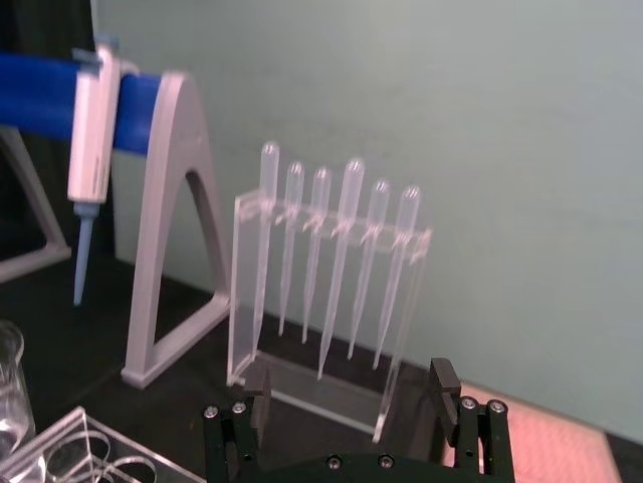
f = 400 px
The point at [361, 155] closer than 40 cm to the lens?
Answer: no
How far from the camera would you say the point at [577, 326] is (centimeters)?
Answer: roughly 63 cm
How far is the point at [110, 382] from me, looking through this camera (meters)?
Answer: roughly 0.38 m
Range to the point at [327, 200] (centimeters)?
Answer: roughly 31 cm
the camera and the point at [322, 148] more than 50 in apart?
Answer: no
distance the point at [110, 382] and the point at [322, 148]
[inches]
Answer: roughly 20 in
